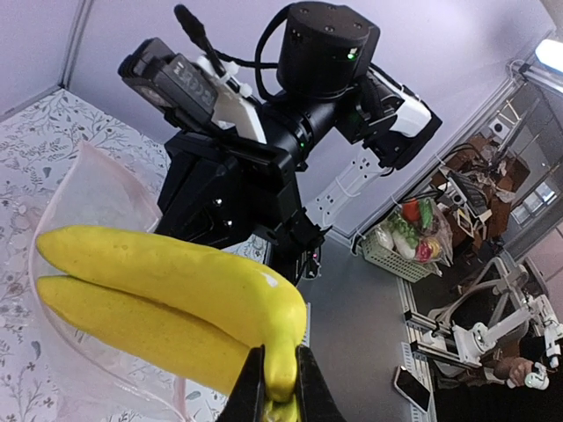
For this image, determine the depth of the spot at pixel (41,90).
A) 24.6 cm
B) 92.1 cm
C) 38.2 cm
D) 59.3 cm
D) 59.3 cm
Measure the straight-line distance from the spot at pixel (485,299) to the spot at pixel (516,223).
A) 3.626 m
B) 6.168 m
A) 3.626 m
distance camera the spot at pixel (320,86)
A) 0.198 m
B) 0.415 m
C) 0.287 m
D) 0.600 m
A) 0.198 m
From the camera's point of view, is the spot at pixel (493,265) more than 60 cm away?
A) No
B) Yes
B) Yes
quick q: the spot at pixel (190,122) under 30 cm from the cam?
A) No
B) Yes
B) Yes
